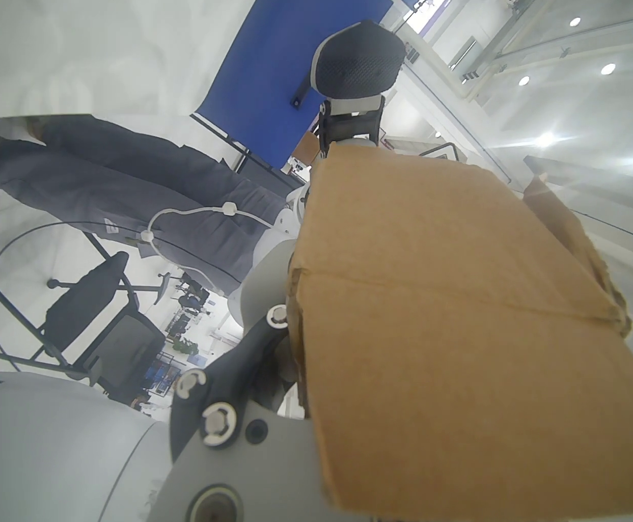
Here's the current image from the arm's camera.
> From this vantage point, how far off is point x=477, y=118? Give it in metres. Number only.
4.5
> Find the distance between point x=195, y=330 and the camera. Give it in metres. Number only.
5.6
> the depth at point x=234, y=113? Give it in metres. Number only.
0.5
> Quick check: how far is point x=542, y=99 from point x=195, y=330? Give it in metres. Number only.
8.2
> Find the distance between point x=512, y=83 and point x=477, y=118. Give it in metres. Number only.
1.0
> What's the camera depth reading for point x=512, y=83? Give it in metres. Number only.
4.3
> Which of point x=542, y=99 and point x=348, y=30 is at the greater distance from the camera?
point x=542, y=99
